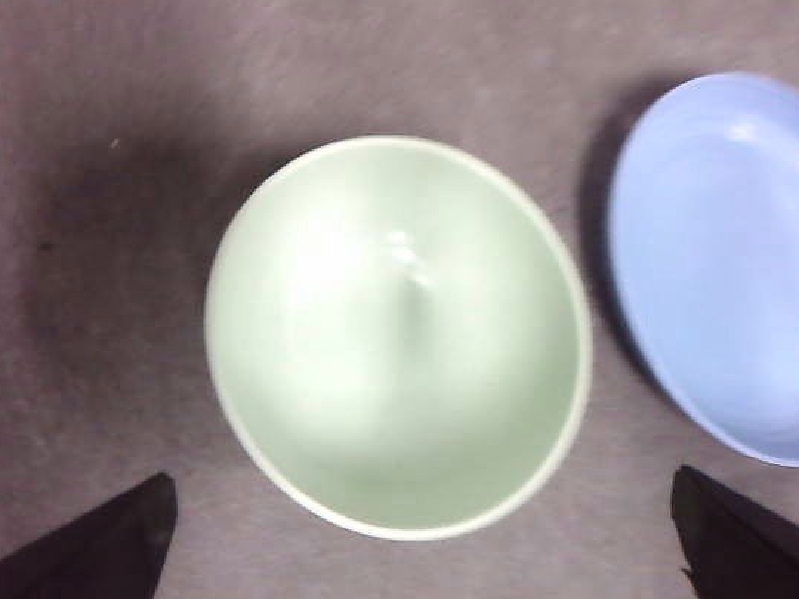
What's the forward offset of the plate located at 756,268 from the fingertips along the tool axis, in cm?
about 24.0cm

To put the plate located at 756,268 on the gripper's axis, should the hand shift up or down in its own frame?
down

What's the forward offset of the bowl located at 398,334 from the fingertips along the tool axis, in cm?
about 15.4cm

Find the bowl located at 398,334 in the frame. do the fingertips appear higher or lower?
lower

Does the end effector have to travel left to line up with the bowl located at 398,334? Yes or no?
yes

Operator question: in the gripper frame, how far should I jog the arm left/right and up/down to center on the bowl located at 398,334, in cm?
left by 1.3cm, down by 2.9cm

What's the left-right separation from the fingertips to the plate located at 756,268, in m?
right by 0.173m

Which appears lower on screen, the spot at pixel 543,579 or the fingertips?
the spot at pixel 543,579

